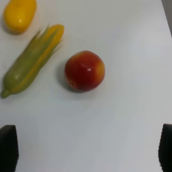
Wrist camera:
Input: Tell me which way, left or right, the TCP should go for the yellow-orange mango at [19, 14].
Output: left
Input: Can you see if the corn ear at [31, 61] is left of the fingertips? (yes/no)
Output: yes
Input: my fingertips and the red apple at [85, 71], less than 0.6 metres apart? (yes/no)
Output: yes
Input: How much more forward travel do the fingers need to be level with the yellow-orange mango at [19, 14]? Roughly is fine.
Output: 39 centimetres
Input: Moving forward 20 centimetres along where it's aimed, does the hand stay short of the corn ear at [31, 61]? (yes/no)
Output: yes
